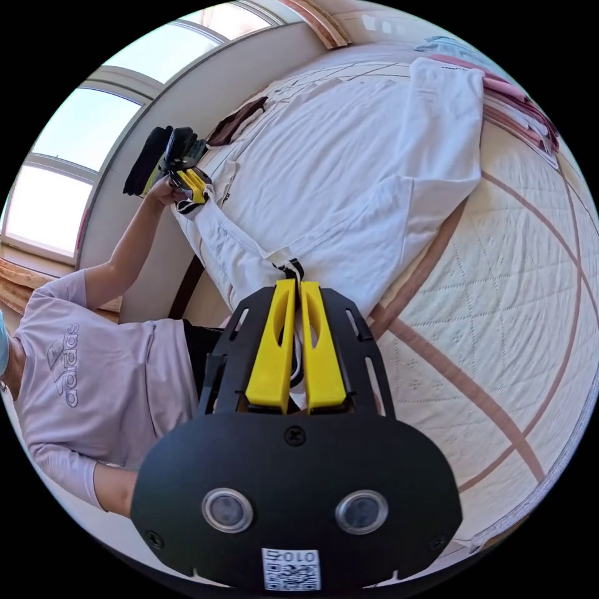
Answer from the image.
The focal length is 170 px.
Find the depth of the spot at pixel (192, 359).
roughly 34 cm
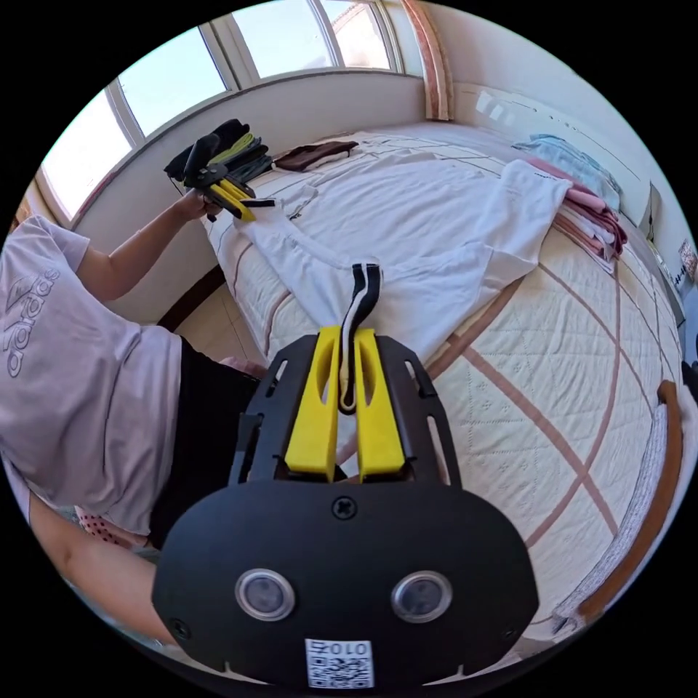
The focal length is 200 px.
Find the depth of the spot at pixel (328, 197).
roughly 33 cm
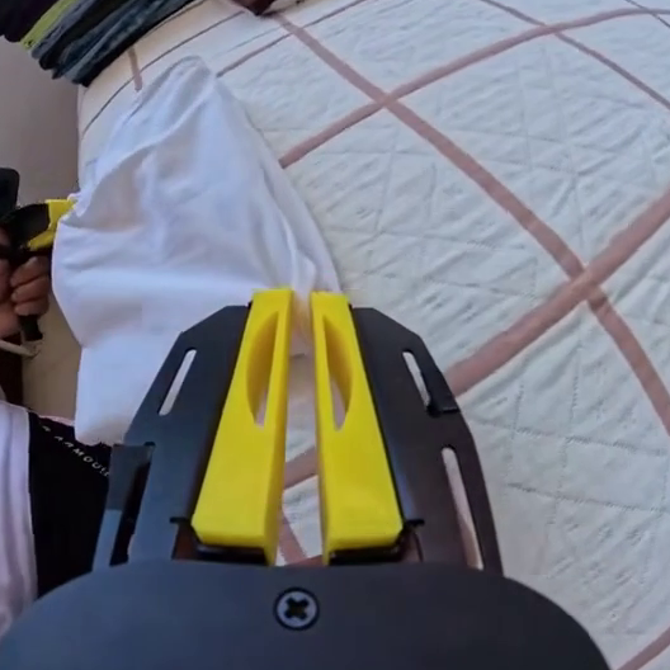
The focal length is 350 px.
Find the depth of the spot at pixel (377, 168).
roughly 21 cm
